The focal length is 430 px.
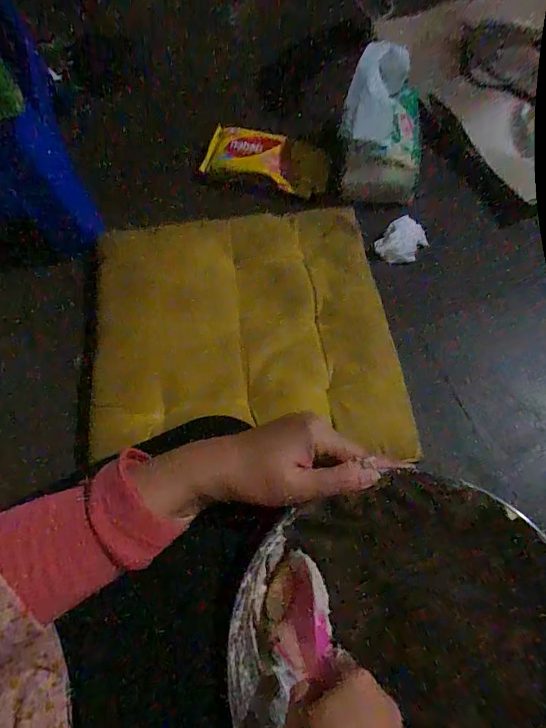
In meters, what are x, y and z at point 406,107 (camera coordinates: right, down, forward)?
(0.195, -0.374, 0.628)

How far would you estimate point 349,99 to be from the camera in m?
0.544

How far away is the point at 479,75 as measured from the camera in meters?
0.634

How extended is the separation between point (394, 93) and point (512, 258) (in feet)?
0.943

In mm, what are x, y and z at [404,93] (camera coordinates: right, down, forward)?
(193, -396, 629)

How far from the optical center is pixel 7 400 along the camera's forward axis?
1.630 ft

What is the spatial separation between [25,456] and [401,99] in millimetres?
689

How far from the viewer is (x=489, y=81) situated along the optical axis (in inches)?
25.06

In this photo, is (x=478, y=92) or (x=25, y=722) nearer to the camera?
(x=25, y=722)

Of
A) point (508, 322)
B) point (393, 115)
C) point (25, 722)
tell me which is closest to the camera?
point (25, 722)

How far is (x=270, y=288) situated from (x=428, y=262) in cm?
22.2

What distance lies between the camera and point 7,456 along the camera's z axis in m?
0.484

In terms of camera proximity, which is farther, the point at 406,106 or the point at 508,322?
the point at 406,106

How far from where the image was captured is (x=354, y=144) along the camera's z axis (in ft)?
1.882

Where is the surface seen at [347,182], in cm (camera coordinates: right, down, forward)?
(10.5, -25.5, 60.5)

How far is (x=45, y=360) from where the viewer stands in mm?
513

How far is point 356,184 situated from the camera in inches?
23.93

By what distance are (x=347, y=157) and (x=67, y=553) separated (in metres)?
0.557

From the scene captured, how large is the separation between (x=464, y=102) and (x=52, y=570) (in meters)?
0.790

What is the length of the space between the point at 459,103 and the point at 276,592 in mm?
723

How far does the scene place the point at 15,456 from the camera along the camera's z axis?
0.488 meters

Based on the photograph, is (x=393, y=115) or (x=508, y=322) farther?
(x=393, y=115)

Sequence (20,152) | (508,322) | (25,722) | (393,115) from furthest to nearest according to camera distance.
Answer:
1. (393,115)
2. (508,322)
3. (20,152)
4. (25,722)
